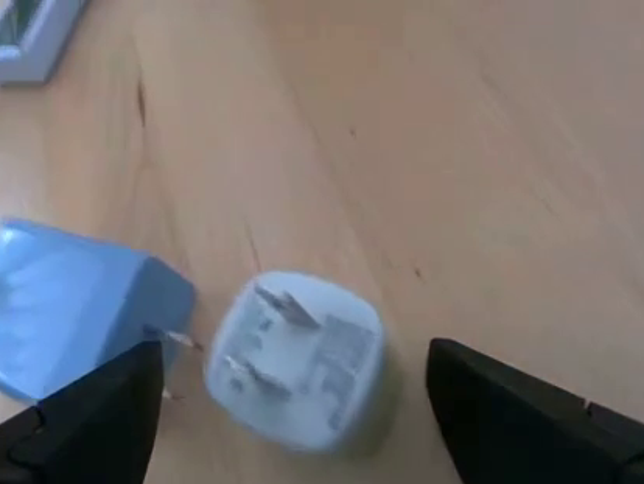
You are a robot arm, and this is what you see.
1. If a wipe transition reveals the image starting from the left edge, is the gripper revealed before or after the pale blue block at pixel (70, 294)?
after
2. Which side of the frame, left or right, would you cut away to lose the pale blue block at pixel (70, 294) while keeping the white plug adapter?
left
